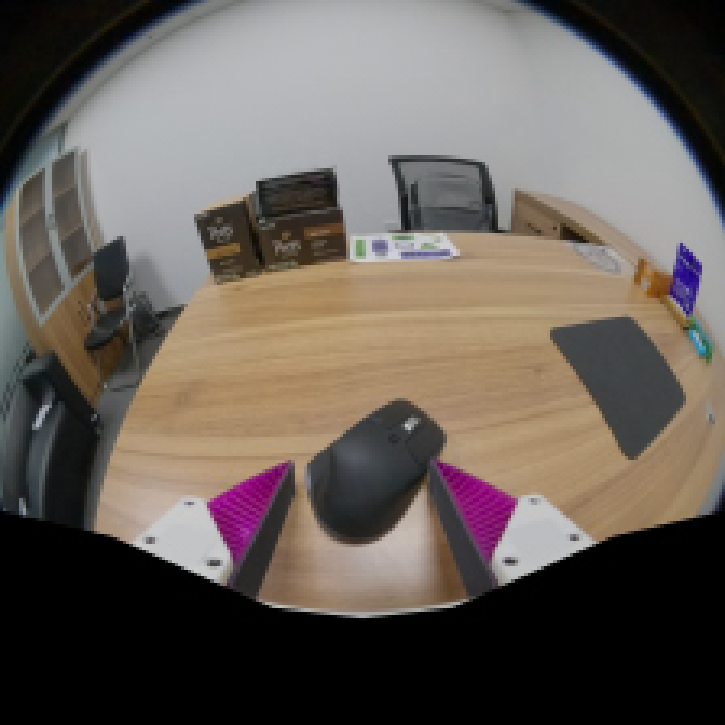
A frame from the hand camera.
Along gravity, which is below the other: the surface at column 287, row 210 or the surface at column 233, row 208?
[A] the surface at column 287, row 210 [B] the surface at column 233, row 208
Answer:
A
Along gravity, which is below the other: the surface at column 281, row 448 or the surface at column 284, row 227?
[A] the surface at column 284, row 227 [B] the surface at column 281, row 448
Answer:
B
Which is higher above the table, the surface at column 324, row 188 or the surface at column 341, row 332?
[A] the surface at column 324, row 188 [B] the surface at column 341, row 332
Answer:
A
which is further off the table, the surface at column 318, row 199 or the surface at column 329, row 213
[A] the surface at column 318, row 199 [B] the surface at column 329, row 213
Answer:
A
